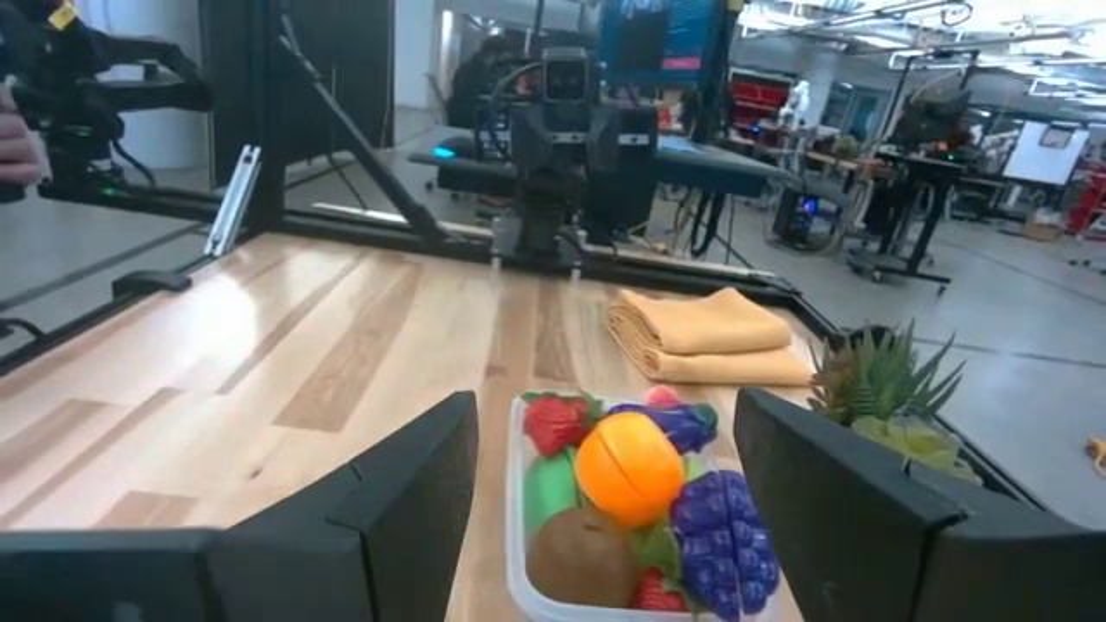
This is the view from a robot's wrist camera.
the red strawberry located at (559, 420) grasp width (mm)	39
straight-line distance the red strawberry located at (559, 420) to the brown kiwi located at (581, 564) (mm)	96
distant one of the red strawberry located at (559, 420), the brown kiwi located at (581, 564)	red strawberry
